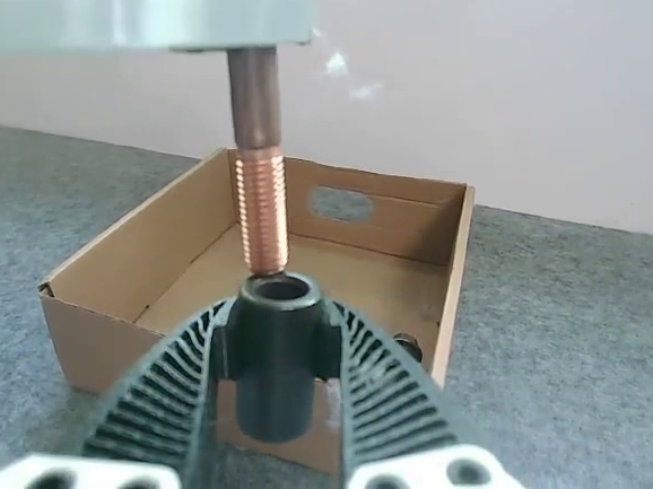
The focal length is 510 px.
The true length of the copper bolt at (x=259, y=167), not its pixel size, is 0.03 metres.
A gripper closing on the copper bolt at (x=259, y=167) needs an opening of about 0.01 metres.
